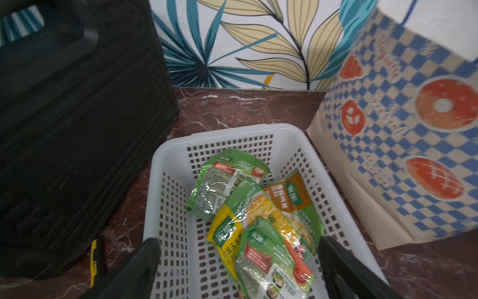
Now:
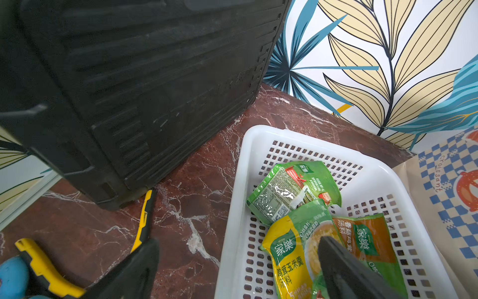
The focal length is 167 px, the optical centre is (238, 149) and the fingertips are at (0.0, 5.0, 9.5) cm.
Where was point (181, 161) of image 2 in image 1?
[118, 199]
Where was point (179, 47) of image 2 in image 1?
[25, 126]
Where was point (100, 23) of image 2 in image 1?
out of view
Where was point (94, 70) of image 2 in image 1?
out of view
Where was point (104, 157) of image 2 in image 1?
[4, 244]
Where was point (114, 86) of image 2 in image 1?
out of view
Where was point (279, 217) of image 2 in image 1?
[218, 208]
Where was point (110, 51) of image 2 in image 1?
out of view
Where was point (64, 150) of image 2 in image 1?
out of view
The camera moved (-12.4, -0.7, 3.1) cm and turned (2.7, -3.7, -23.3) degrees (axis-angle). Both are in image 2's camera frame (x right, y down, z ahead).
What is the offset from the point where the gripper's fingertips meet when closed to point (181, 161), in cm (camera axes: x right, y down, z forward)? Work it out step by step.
In image 1: (118, 199)
Lens distortion: small
With the camera's turn undone = (118, 199) rotated by (-2.7, 3.7, 23.3) degrees = (122, 157)
Disparity in x = 122 - 181 = -59 px
Pixels from centre = 122 - 238 = -116 px
Depth = (focal length * move right - pixels from centre * move ahead) / disparity = (167 * (-12.4) - (-116) * 3.1) / (-59) = (-2070.8 - (-359.6)) / (-59) = -1711.2 / (-59) = 29.0 cm
Right of the camera ≈ -9.8 cm
Down from the camera ≈ 1.9 cm
From the fingertips = (right, down, depth) - fingertips = (-9.8, 1.9, 29.0) - (0.0, 5.0, 9.5) = (-9.8, -3.1, 19.5) cm
Between the fingers? no
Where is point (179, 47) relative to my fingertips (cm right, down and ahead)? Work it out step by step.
In image 1: (25, 126)
Lens distortion: small
With the camera's turn undone = (25, 126) rotated by (-2.7, 3.7, 23.3) degrees = (76, 62)
Disparity in x = 76 - 179 = -103 px
Pixels from centre = 76 - 238 = -162 px
Depth = (focal length * move right - pixels from centre * move ahead) / disparity = (167 * (-12.4) - (-162) * 3.1) / (-103) = (-2070.8 - (-502.2)) / (-103) = -1568.6 / (-103) = 15.2 cm
Right of the camera ≈ -5.4 cm
Down from the camera ≈ -8.7 cm
From the fingertips = (right, down, depth) - fingertips = (-5.4, -8.7, 15.2) - (0.0, 5.0, 9.5) = (-5.4, -13.7, 5.7) cm
Between the fingers? no
